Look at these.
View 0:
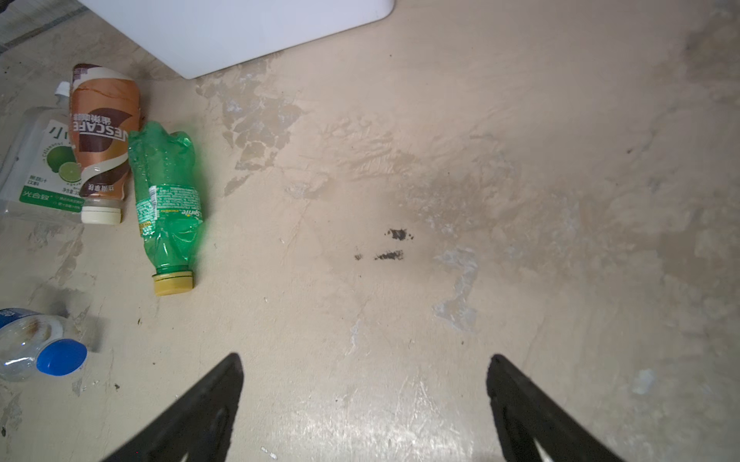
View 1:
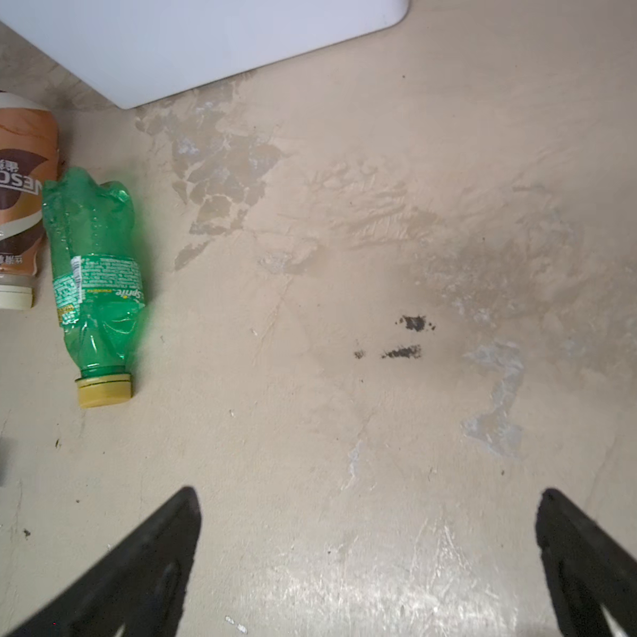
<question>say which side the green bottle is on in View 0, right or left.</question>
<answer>left</answer>
